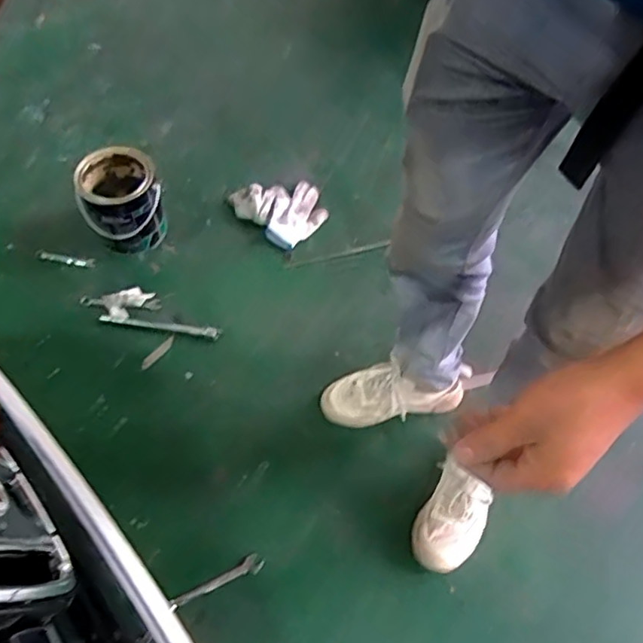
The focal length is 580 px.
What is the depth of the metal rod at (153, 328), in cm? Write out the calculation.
Endpoints: (99, 316), (220, 335)
Real size ~ 25.9 cm
Size in pixels = sqrt((220 - 99)**2 + (335 - 316)**2) = 122 px
Distance = focal length * real size / size in pixels = 580 * 25.9 / 122 = 123.1 cm
